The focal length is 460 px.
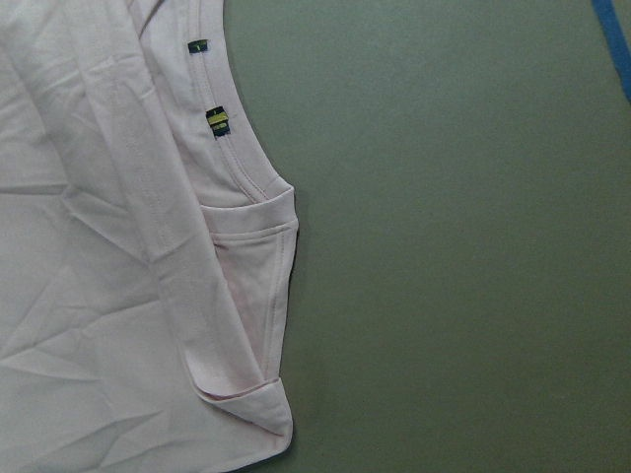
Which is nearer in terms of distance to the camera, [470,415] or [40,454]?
[470,415]

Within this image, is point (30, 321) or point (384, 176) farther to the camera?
point (30, 321)

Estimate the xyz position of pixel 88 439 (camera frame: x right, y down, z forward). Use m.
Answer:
(-0.147, 0.132, 0.292)

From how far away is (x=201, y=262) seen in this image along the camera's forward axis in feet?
0.932

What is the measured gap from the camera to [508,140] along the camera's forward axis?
26.1 cm

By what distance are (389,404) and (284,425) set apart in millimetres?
65

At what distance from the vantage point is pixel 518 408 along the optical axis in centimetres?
25.7

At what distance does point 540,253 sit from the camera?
0.257m

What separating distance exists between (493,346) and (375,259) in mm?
83

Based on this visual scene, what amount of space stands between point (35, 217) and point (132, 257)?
7.4 cm

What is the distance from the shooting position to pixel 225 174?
0.932ft

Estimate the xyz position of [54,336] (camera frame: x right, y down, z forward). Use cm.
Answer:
(-17.1, 6.6, 29.7)

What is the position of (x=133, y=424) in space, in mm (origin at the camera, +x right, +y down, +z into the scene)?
(-116, 120, 289)

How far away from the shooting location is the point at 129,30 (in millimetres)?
293

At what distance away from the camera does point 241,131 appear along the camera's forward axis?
28.3cm

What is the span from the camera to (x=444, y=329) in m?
0.264

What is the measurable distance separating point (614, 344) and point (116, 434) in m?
0.302

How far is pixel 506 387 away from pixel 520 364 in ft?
0.051

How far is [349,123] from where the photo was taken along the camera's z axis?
10.81 inches

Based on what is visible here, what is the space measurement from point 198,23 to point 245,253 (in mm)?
149

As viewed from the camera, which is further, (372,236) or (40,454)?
(40,454)
